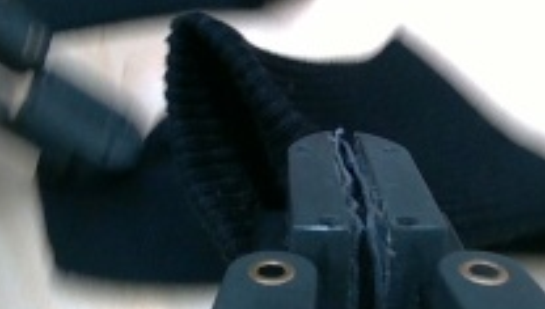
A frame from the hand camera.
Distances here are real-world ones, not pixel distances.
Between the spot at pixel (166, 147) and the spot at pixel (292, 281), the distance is 0.15 meters.
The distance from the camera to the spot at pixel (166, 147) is 0.21 meters.
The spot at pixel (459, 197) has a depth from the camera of 0.17 meters.
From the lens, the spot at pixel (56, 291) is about 0.18 meters away.
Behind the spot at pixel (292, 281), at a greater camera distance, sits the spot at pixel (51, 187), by 0.14 meters.
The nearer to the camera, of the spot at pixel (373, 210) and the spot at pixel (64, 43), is the spot at pixel (373, 210).
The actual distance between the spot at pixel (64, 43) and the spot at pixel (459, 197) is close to 0.19 meters.
